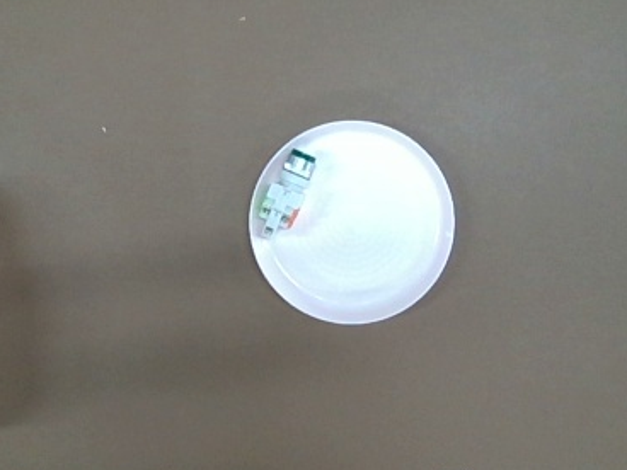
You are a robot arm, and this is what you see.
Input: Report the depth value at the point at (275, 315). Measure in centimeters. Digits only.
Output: 62.9
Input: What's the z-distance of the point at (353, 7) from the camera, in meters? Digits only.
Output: 0.596
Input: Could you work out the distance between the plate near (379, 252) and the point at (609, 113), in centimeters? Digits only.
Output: 23.5
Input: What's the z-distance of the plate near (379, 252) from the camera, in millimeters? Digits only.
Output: 612
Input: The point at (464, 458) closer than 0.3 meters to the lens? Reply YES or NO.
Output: NO
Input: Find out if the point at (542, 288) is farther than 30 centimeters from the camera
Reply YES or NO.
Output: YES
